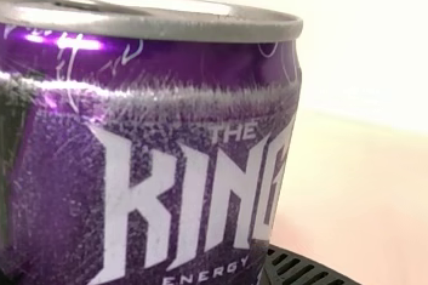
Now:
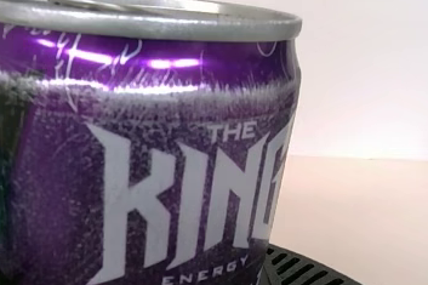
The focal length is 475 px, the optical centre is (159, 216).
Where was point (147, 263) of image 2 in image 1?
moved
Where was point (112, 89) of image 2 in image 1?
moved
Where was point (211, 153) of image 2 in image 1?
moved
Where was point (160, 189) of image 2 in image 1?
moved
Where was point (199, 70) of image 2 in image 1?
moved
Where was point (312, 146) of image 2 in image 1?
out of view
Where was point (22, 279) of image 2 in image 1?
on the gripper
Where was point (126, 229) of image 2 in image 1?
moved
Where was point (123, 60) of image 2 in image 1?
moved
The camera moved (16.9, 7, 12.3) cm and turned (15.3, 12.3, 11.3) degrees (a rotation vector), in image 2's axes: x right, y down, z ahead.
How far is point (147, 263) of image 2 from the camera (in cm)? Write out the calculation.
In image 1: it moved, so can't triangulate
Depth by eye: about 7.4 cm
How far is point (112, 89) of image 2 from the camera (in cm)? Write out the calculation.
In image 1: it moved, so can't triangulate
Depth by eye: about 6.2 cm
